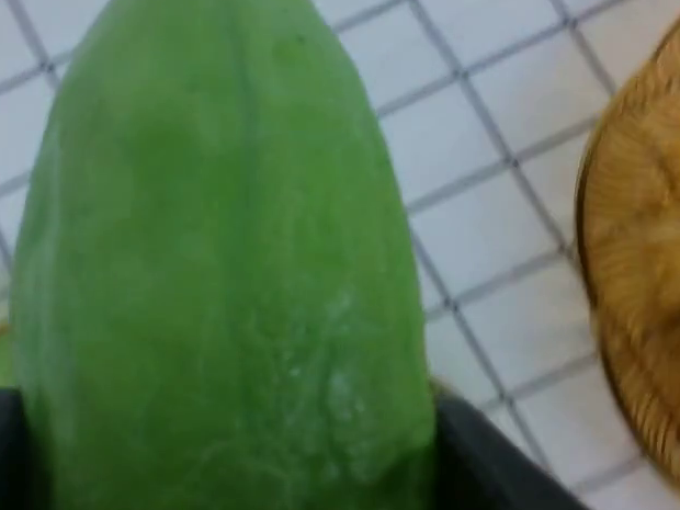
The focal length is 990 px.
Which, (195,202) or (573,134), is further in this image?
(573,134)

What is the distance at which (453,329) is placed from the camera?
0.37 meters

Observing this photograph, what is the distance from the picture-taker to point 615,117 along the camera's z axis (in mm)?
359

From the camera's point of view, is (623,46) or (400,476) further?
(623,46)

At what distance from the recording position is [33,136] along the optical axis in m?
0.38

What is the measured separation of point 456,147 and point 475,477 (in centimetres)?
29.7

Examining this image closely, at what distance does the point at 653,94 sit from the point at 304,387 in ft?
1.01

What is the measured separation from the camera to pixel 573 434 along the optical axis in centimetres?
37.1

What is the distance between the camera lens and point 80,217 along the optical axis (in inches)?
3.67

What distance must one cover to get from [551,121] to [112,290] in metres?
0.32

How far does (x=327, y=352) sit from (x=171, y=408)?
0.048 feet

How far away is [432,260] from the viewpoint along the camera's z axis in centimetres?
37.8

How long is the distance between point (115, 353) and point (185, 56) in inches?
1.23

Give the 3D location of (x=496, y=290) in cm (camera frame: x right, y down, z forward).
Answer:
(5.7, 1.3, 37.8)

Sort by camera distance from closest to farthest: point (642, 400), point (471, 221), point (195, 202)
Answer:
point (195, 202)
point (642, 400)
point (471, 221)

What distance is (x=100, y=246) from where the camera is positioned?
9.1 centimetres

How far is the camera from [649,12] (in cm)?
40.0

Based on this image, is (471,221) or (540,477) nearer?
(540,477)

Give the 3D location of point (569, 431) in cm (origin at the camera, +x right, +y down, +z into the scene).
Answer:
(8.1, 6.3, 37.1)

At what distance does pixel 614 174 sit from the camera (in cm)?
36.9

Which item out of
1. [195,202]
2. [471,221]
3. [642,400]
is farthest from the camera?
[471,221]

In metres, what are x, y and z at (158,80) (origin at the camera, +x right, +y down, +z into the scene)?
(-0.018, -0.017, 0.097)

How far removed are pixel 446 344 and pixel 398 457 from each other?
28.2 centimetres
